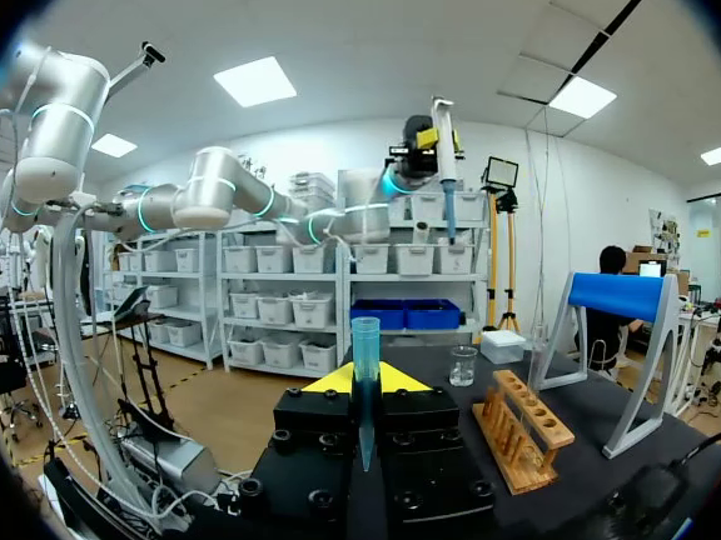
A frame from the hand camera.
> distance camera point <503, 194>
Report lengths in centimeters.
198.9 centimeters
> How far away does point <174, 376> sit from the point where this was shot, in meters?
1.896 meters
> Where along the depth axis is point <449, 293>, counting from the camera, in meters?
2.478 meters
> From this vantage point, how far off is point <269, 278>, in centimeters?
214.6 centimeters
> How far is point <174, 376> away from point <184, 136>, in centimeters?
280.8 centimeters
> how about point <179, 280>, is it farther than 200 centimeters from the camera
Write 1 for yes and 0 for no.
1
